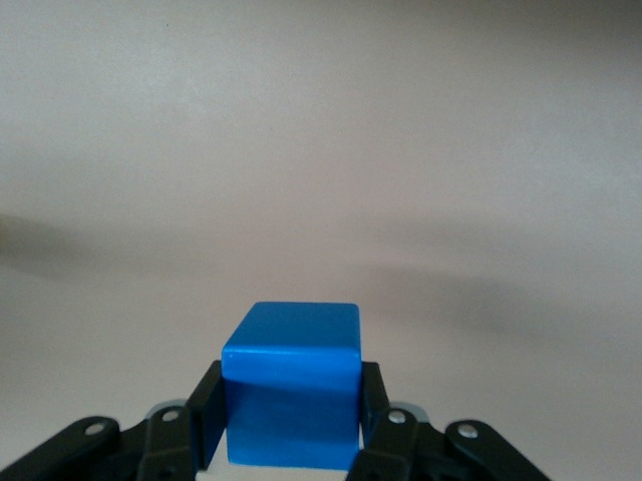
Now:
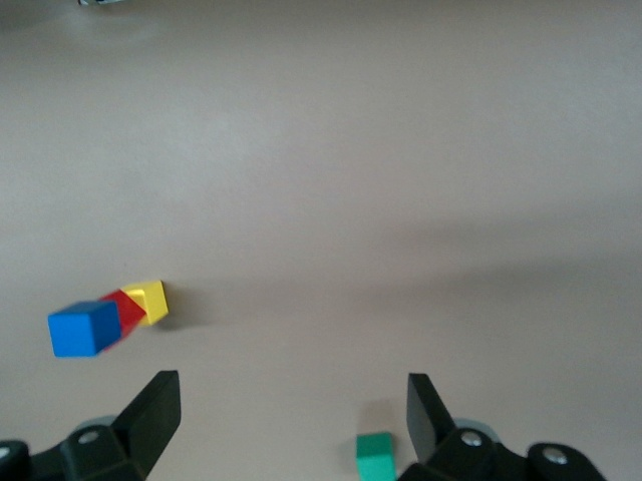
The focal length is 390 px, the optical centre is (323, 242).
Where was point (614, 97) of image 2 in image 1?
[518, 167]
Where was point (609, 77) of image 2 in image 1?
[519, 144]
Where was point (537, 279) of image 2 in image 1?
[388, 326]
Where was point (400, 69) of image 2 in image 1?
[309, 57]
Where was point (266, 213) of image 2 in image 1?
[120, 170]
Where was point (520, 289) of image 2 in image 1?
[368, 331]
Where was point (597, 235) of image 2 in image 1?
[459, 301]
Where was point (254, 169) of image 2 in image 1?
[117, 116]
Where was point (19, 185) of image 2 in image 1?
out of view
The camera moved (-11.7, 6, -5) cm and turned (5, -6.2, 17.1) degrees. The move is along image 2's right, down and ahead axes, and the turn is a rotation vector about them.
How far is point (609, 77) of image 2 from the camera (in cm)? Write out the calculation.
Same point in image 1: (519, 144)
Lens distortion: small
Without the rotation = (519, 144) rotated by (-5, 6.2, -17.1) degrees = (534, 114)
Shift in x = 534 - 609 = -75 px
Pixels from centre = 534 - 323 = 211 px
Depth = (focal length × move right - pixels from centre × move ahead) / shift = (390 × (-11.7) - 211 × (-5)) / (-75) = (-4563 - (-1055)) / (-75) = -3508 / (-75) = 46.8 cm
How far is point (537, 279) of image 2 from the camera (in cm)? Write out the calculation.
Same point in image 1: (388, 326)
Lens distortion: small
Without the rotation = (388, 326) rotated by (-5, 6.2, -17.1) degrees = (462, 334)
Shift in x = 462 - 537 = -75 px
Pixels from centre = 462 - 323 = 139 px
Depth = (focal length × move right - pixels from centre × move ahead) / shift = (390 × (-11.7) - 139 × (-5)) / (-75) = (-4563 - (-695)) / (-75) = -3868 / (-75) = 51.6 cm
